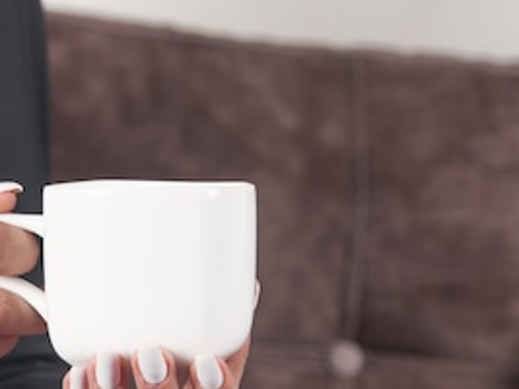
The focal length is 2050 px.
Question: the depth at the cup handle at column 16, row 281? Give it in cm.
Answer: about 86.6cm

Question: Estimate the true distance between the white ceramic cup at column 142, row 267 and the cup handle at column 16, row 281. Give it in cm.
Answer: about 7.4cm

